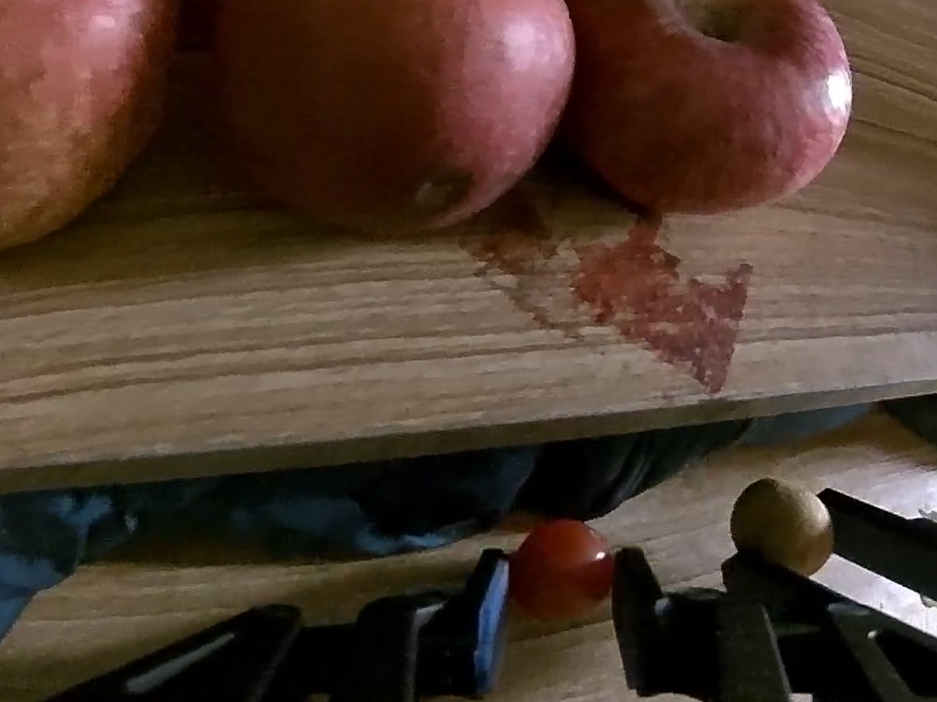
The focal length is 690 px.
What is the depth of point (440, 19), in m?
0.093
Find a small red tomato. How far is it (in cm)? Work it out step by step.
Location: (562, 566)
Endpoints: (561, 519), (561, 617)
Span in the image = 617 - 519 = 98 px
Actual span ~ 2.2 cm
Distance = focal length * actual span / span in the image = 690 * 2.2 / 98 = 15.5 cm
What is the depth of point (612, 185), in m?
0.148
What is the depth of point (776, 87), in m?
0.122
